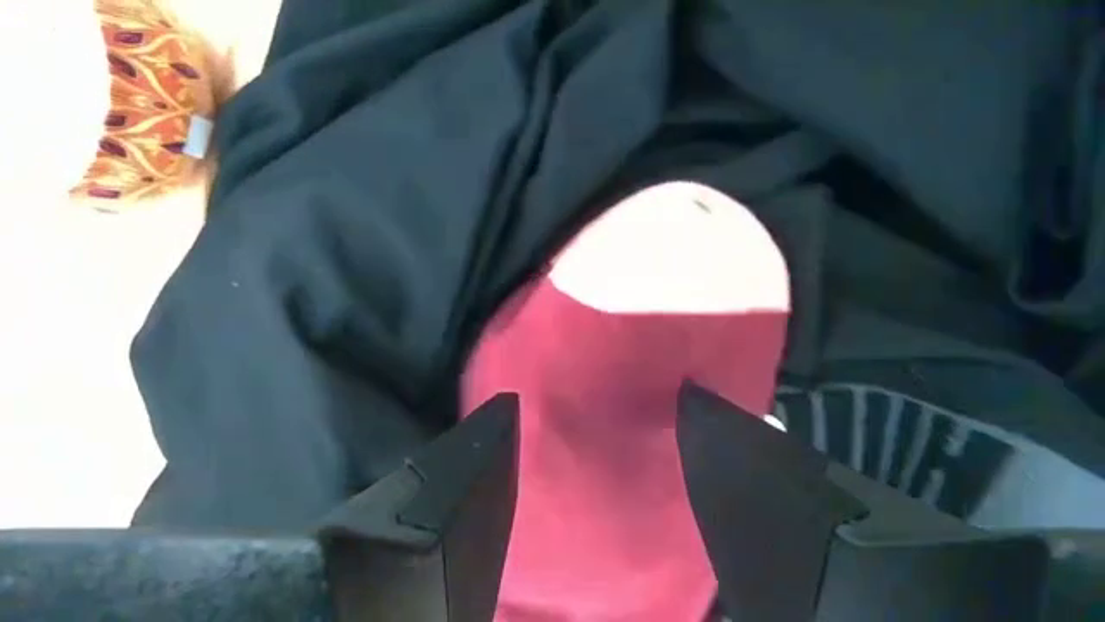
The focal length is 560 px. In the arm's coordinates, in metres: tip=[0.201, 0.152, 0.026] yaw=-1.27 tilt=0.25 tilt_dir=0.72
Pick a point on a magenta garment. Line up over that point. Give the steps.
Magenta garment: at (603, 451)
Going straight down, the gripper lands at: (609, 402)
Gap right in the image ≈ -0.001 m
Gap up in the image ≈ -0.011 m
Image right, in the arm's axes = (cos(yaw), sin(yaw)) = (cos(-1.27), sin(-1.27)) = (0.296, -0.955)
Image up, in the arm's axes = (-sin(yaw), cos(yaw)) = (0.955, 0.296)
Move = gap right × image right + gap up × image up = -0.001 × (0.296, -0.955) + (-0.011) × (0.955, 0.296) = (-0.011, -0.002) m
Target = tip + move = (0.201, 0.152) + (-0.011, -0.002) = (0.190, 0.150) m
Length of the move = √((-0.011)² + (-0.002)²) = 0.011 m
Lined up before the move (within 0.02 m)? 0.011 < 0.02, so yes
